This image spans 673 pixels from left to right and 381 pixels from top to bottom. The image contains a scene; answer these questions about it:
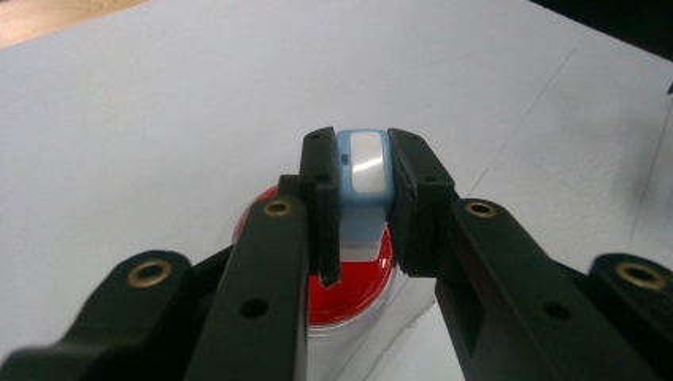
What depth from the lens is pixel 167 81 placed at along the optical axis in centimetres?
22.6

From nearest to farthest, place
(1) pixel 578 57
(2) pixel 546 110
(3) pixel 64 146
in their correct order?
(3) pixel 64 146 → (2) pixel 546 110 → (1) pixel 578 57

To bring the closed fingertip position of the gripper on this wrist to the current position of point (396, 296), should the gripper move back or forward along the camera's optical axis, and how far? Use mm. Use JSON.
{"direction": "forward", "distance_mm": 60}

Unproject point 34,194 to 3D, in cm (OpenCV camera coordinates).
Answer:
(-15.0, 0.2, 16.9)

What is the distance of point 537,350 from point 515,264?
18mm

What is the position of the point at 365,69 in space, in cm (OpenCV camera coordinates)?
(2.3, -9.4, 26.7)

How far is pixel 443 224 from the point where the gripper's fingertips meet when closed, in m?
0.03

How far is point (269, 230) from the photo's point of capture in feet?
0.23

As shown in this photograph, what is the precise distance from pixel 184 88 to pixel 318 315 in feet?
0.56

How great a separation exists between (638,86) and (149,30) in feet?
1.38

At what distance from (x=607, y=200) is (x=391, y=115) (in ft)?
0.50

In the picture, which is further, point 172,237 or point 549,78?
point 549,78

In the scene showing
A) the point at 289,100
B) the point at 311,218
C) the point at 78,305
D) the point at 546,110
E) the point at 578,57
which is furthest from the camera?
the point at 578,57

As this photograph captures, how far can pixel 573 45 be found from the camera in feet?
1.12

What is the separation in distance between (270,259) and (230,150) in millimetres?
153

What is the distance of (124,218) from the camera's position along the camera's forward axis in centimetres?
16.9

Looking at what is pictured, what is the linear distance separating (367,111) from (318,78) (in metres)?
0.05

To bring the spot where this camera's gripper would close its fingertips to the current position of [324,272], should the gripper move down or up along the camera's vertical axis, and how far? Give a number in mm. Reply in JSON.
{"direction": "down", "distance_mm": 26}

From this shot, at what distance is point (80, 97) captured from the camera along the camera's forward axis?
0.679 feet

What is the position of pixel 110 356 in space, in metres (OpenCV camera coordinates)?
(-0.028, 0.020, 0.042)

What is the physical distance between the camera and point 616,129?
0.27 meters

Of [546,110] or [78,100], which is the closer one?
[78,100]

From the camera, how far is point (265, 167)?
20.0cm

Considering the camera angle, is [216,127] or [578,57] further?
[578,57]

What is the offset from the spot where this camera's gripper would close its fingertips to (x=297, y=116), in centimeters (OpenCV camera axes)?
(-3.0, -4.4, 11.9)

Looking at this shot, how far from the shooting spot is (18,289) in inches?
5.69

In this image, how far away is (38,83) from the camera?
0.683ft
